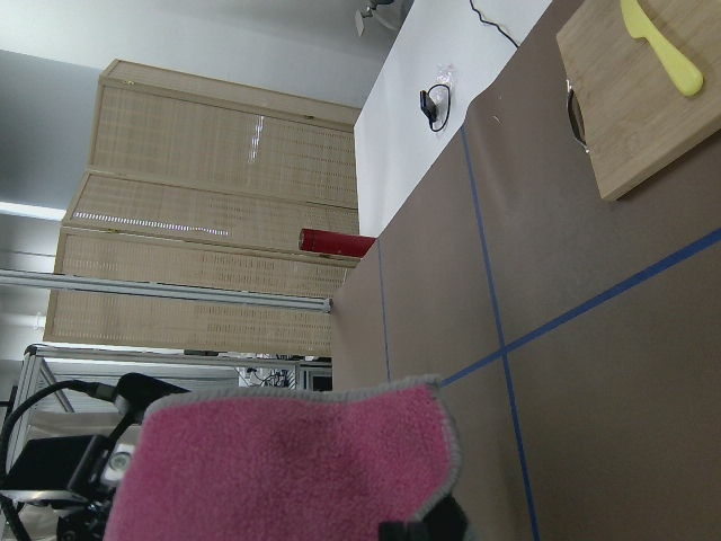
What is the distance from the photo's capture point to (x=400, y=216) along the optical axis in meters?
1.11

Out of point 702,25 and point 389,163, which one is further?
point 389,163

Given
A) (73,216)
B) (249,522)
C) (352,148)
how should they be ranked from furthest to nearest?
(352,148)
(73,216)
(249,522)

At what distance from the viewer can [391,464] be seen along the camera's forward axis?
190 millimetres

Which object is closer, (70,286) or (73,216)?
(70,286)

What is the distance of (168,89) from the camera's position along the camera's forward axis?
2.35 meters

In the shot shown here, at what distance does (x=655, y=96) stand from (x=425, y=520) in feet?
1.55

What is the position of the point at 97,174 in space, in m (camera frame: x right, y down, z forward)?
(-1.094, -0.392, 2.153)

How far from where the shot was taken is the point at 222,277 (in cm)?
205.9

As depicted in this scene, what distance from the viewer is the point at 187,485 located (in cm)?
18.1

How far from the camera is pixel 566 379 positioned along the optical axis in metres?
0.59

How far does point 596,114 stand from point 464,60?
630mm

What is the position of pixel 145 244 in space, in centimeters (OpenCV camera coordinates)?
(-83.7, -9.6, 201.8)

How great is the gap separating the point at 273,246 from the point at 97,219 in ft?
2.28

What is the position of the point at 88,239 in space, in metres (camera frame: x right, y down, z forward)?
(-1.028, -0.110, 1.958)

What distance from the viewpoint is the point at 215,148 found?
2.35 meters

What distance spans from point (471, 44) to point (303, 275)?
1.26 metres

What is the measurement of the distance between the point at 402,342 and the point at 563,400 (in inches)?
18.29

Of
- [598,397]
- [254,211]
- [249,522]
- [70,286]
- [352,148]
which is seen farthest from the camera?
[352,148]

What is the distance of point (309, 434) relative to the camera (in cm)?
19.5

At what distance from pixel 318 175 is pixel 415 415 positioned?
2.34m

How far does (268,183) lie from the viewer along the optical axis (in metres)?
2.38

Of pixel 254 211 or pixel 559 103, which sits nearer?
pixel 559 103
